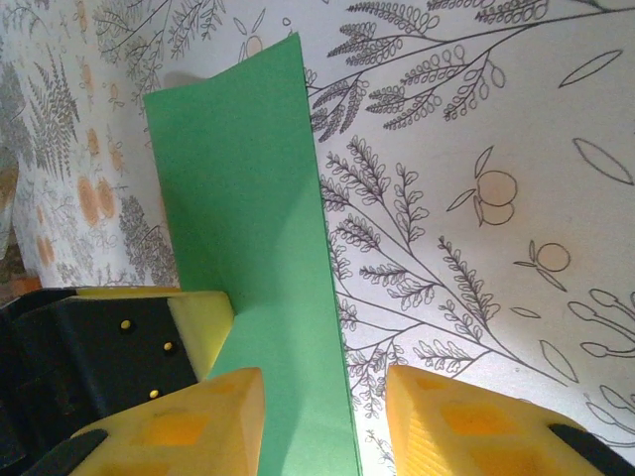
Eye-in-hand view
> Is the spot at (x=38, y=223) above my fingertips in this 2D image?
Yes.
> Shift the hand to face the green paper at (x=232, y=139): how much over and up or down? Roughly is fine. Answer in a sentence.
4 cm left and 4 cm up should do it.
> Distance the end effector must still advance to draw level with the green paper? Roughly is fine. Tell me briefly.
About 9 cm.
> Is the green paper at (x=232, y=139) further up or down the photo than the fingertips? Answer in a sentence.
The green paper at (x=232, y=139) is further up in the photo.
